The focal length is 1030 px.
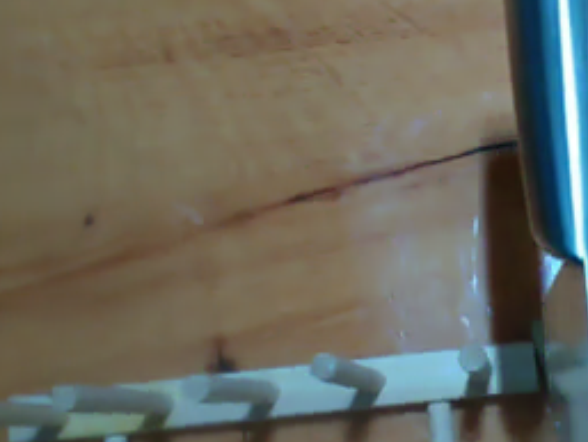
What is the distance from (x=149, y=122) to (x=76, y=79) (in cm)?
3.6

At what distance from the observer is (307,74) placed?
44.0cm

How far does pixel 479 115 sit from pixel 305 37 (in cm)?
8.1

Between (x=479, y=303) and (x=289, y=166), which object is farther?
(x=289, y=166)

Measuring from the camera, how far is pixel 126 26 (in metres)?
0.454

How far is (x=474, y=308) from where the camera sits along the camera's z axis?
1.328 feet

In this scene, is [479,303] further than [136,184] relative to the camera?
No

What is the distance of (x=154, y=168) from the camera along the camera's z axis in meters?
0.440

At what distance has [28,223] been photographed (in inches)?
17.39

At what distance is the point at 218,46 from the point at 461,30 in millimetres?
102

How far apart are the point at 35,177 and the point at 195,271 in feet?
0.256

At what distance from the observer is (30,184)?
0.445 metres

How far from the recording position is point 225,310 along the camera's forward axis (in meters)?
0.422

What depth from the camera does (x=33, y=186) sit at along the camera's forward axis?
445mm

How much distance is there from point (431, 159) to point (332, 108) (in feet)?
0.153

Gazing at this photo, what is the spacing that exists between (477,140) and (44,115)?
0.180 meters

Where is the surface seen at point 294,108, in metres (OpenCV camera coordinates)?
(0.000, -0.047, 0.437)

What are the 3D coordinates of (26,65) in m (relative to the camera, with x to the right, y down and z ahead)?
(-0.111, -0.065, 0.456)

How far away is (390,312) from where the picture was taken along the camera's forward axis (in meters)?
0.410

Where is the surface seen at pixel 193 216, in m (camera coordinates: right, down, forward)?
(-0.041, -0.002, 0.433)
